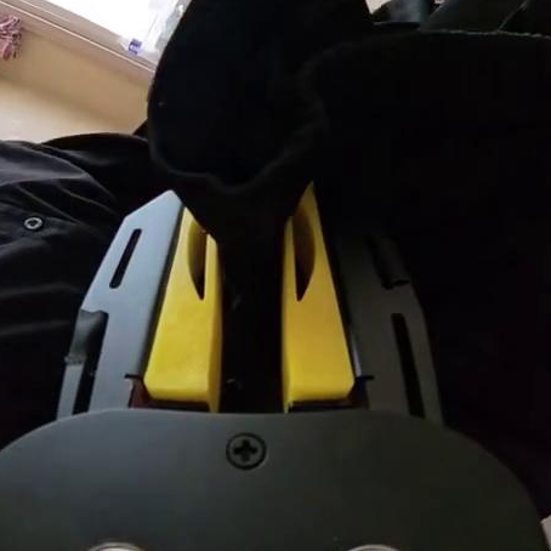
### Give me the range from the camera to the point at (84,109). Use cm. No need to be exact. Leave out the unit.
122

### Would the point at (66,126) be farther from the viewpoint than the point at (398,318)?
Yes.

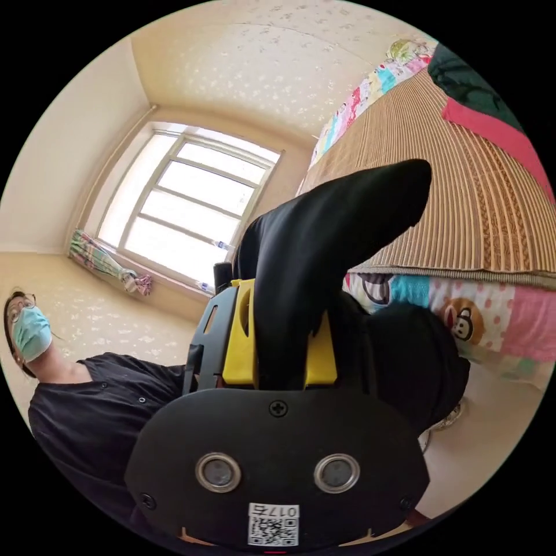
### Give me the range from the camera to the point at (392,280). Use cm. No need to be exact. Leave out the unit.
19

